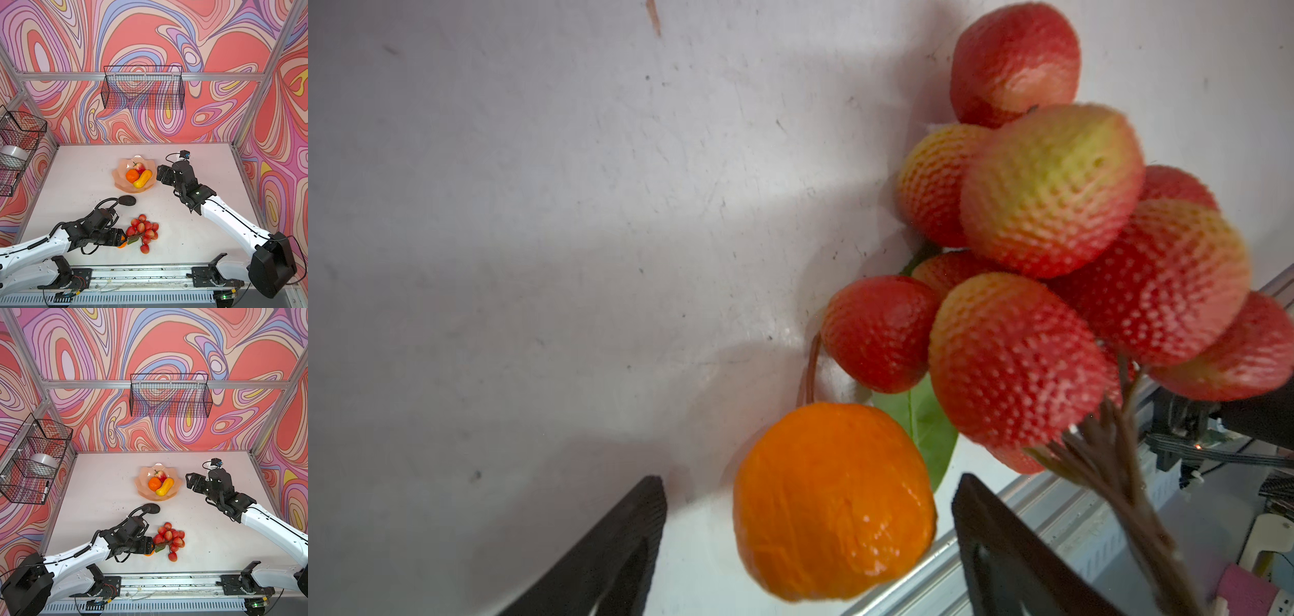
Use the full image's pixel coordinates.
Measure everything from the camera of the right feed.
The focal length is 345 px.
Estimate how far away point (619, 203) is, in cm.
9.0
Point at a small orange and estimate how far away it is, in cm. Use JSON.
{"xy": [833, 501], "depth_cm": 7.9}
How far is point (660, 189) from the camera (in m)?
0.09
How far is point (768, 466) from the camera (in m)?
0.09
